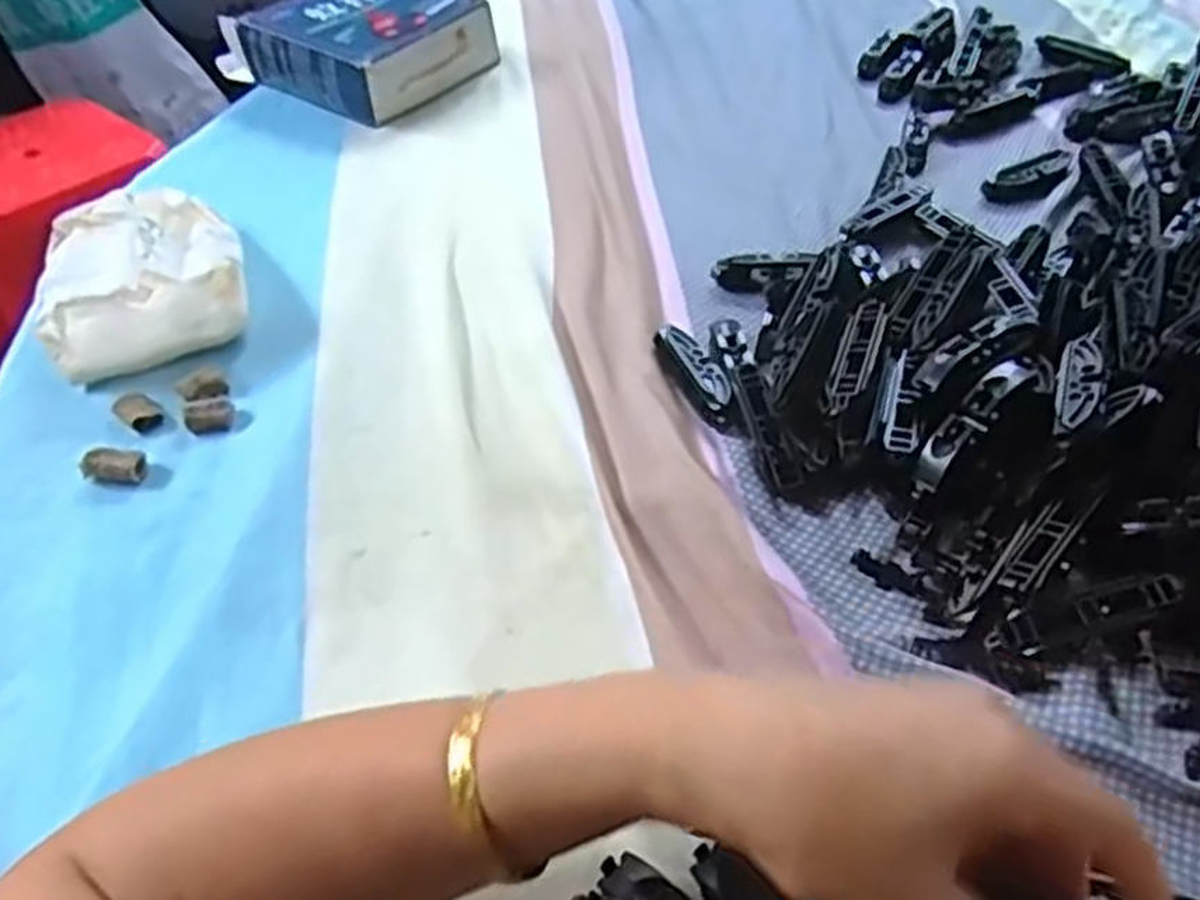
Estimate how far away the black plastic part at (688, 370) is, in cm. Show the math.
Edge pixels: (660, 327), (730, 423)
Real span ≈ 6.3 cm
Apparent span = √((730 - 660)² + (423 - 327)²) = 119 px
Focal length ≈ 990 px
Distance from the camera = focal length · real span / apparent span = 990 · 6.3 / 119 = 52.4 cm
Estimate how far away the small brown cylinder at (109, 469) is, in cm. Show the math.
Edge pixels: (79, 463), (148, 470)
Real span ≈ 3.4 cm
Apparent span = √((148 - 79)² + (470 - 463)²) = 69 px
Distance from the camera = focal length · real span / apparent span = 990 · 3.4 / 69 = 48.8 cm
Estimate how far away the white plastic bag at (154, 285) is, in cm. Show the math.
Edge pixels: (36, 293), (248, 295)
Real span ≈ 12.3 cm
Apparent span = √((248 - 36)² + (295 - 293)²) = 212 px
Distance from the camera = focal length · real span / apparent span = 990 · 12.3 / 212 = 57.4 cm
